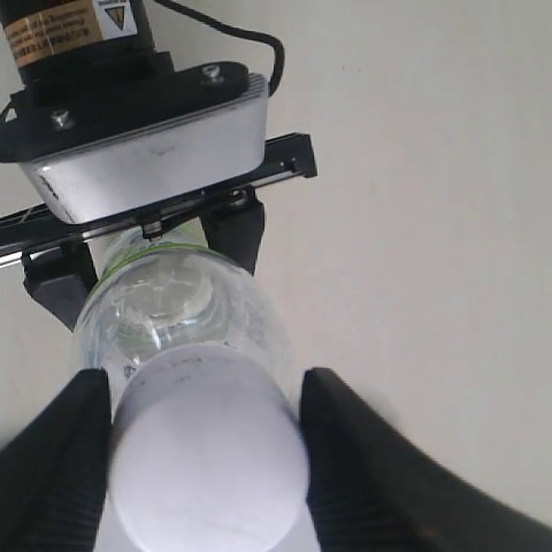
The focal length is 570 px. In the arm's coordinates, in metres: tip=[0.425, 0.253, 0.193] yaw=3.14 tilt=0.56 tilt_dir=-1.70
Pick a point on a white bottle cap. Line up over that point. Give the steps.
White bottle cap: at (207, 454)
Spot straight below the gripper: (208, 413)
Gap right in the picture ≈ -0.003 m
Gap up in the picture ≈ -0.005 m
Picture right, in the arm's axes = (cos(yaw), sin(yaw)) = (cos(3.14), sin(3.14)) = (-1.000, 0.002)
Picture up, in the arm's axes = (-sin(yaw), cos(yaw)) = (-0.002, -1.000)
Move = gap right × picture right + gap up × picture up = -0.003 × (-1.000, 0.002) + (-0.005) × (-0.002, -1.000) = (0.003, 0.005) m
New position = tip + move = (0.425, 0.253) + (0.003, 0.005) = (0.428, 0.258) m
Length of the move = √(0.003² + 0.005²) = 0.006 m
Lined up before moving (within 0.02 m)? 0.006 < 0.02, so yes
